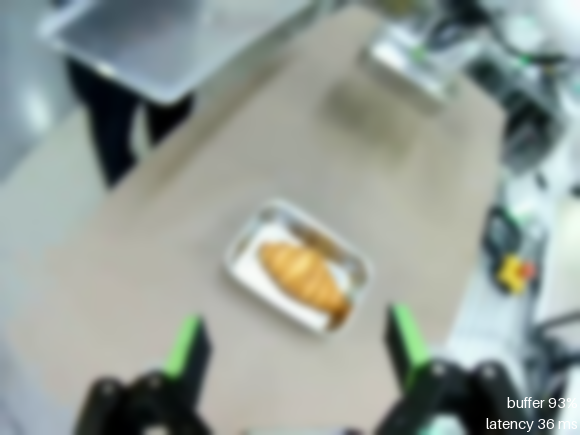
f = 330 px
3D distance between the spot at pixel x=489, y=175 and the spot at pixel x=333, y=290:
530mm
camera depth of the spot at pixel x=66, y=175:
1363mm
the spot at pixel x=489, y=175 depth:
694mm
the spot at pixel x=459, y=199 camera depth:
632mm
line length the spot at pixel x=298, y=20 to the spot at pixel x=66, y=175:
1936mm
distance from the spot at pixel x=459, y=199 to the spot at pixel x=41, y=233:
1641mm
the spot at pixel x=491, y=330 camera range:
687mm
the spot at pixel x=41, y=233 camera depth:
1232mm
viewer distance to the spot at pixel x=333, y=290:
458mm
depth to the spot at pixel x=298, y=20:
2179mm
